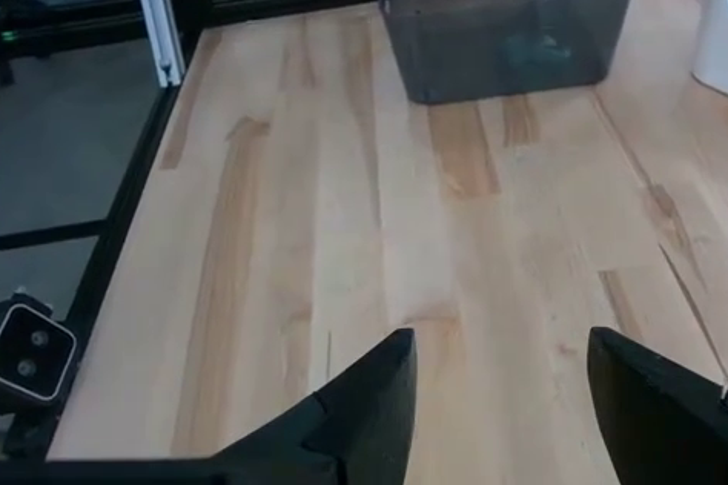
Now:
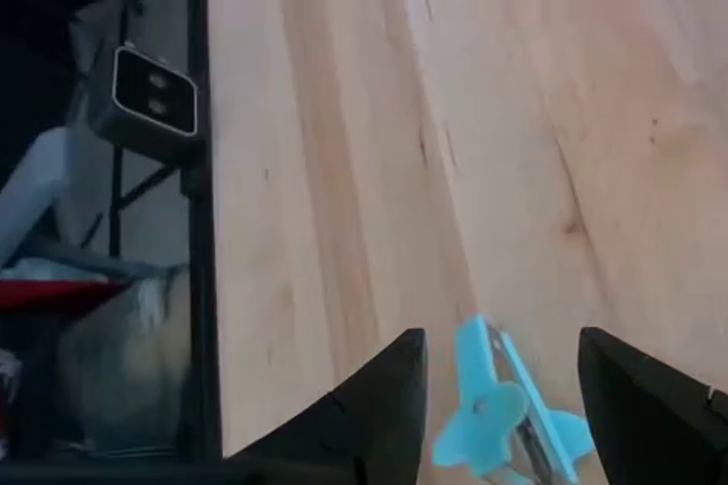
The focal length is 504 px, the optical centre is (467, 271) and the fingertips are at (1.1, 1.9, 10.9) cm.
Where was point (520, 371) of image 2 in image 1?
out of view
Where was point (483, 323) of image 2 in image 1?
out of view
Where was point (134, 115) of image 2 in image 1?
out of view
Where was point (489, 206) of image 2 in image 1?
out of view
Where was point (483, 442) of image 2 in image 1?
out of view
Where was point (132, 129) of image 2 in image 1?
out of view
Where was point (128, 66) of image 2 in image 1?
[16, 325]
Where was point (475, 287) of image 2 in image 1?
out of view
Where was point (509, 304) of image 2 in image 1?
out of view
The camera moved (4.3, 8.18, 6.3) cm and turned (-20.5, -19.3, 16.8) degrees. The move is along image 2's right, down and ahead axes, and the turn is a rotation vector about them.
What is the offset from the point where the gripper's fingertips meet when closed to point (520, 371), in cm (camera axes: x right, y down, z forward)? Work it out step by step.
Match in image 1: out of view, so can't triangulate
Estimated depth ~ 16.2 cm
Right of the camera = (x - centre x) * depth / focal length = (520 - 467) * 16.2 / 504 = 1.7 cm
Down from the camera = (y - centre y) * depth / focal length = (371 - 271) * 16.2 / 504 = 3.2 cm
From the fingertips = (right, down, depth) - fingertips = (1.7, 3.2, 16.2) - (1.1, 1.9, 10.9) = (0.6, 1.3, 5.3) cm
Between the fingers? no
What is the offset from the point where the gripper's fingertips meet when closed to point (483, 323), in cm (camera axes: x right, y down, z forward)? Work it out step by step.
Match in image 1: out of view, so can't triangulate
Estimated depth ~ 15.4 cm
Right of the camera = (x - centre x) * depth / focal length = (483 - 467) * 15.4 / 504 = 0.5 cm
Down from the camera = (y - centre y) * depth / focal length = (323 - 271) * 15.4 / 504 = 1.6 cm
From the fingertips = (right, down, depth) - fingertips = (0.5, 1.6, 15.4) - (1.1, 1.9, 10.9) = (-0.6, -0.3, 4.5) cm
Between the fingers? no
